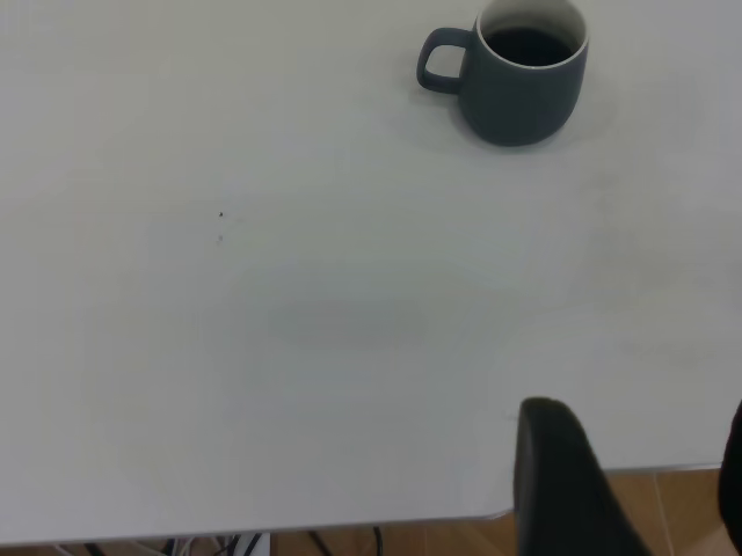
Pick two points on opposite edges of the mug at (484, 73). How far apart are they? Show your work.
Actual size ~ 13.2 cm
Opposite edges: (416, 73), (583, 73)
Size in the image = 583 - 416 = 167 px
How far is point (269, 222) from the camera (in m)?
0.544
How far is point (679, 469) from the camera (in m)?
0.127
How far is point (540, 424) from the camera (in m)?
0.113
